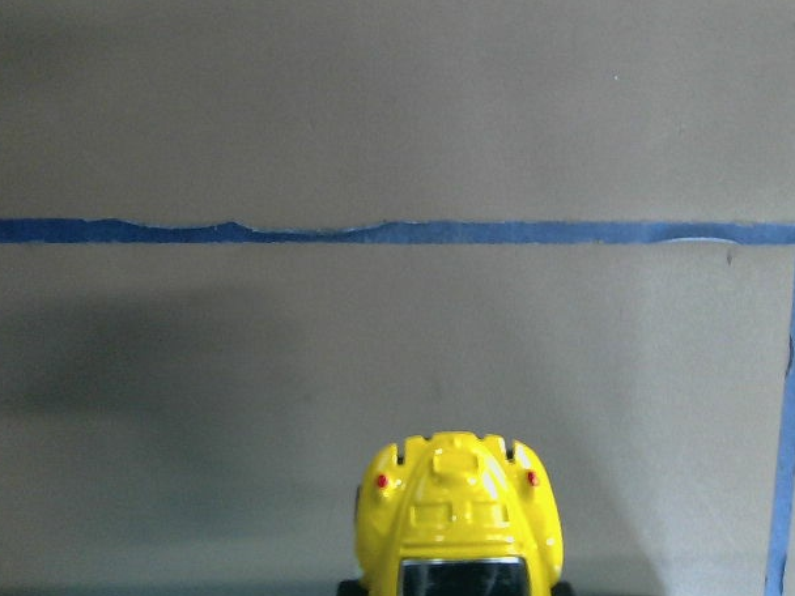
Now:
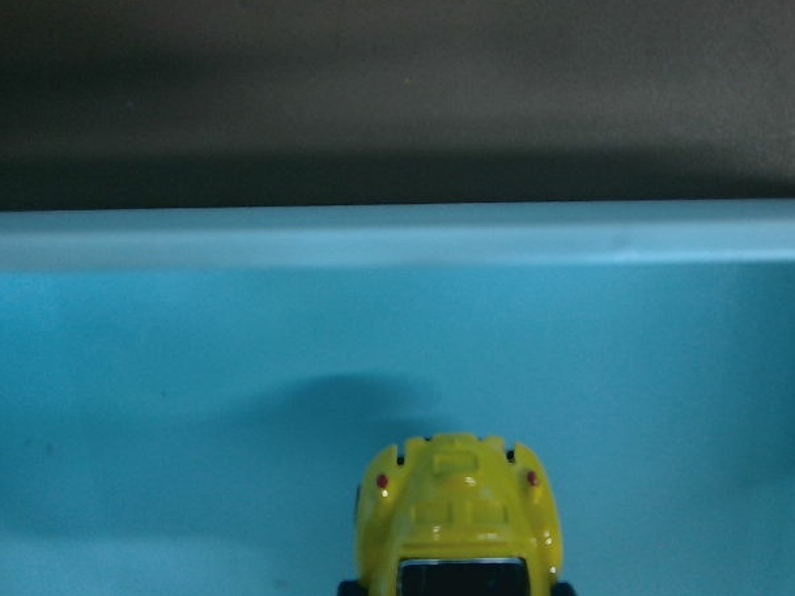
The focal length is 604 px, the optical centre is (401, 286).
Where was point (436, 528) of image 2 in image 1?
moved
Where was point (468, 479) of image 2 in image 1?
moved
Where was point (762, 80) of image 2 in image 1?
hidden
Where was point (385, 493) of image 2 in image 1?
moved
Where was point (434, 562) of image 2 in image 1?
moved
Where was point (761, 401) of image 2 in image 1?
out of view
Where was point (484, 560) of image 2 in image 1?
moved
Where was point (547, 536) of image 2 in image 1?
moved
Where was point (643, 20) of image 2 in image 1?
hidden
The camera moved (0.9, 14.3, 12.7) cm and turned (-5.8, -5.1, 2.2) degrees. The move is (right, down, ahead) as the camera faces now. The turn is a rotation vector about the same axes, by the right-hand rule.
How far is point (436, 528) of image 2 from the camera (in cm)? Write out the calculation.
Same point in image 1: it moved, so can't triangulate
Depth by eye ≈ 12.4 cm
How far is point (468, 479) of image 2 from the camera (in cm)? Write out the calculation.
Same point in image 1: it moved, so can't triangulate
Depth by eye ≈ 12.9 cm
